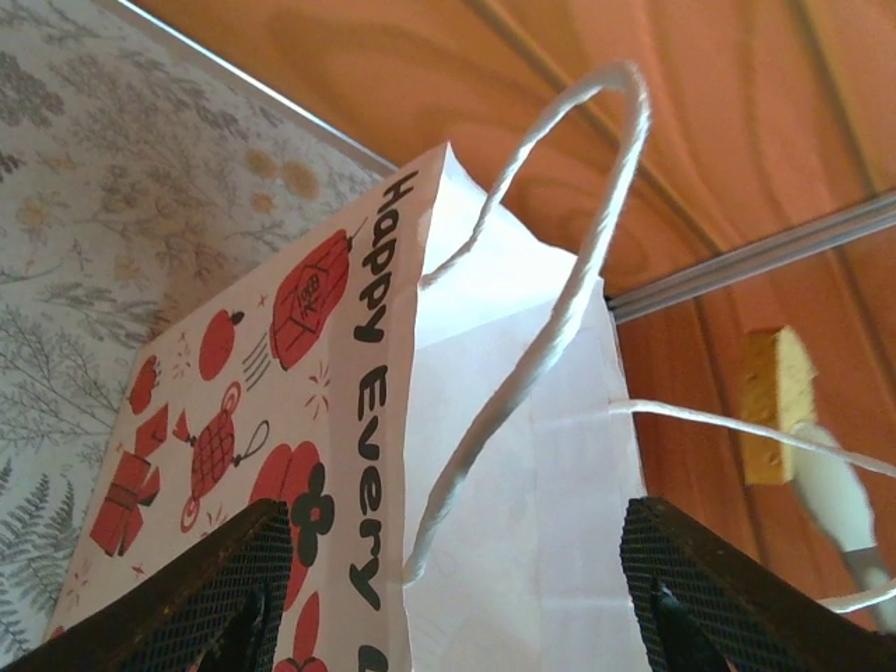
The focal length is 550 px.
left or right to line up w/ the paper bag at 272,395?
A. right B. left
B
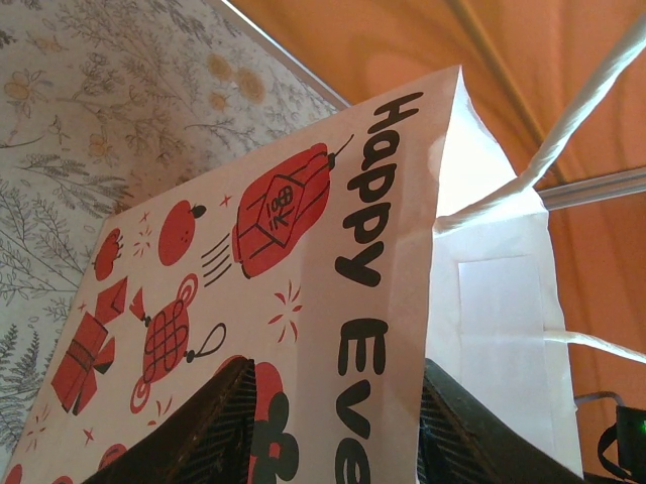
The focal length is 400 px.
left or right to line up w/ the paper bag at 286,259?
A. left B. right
A
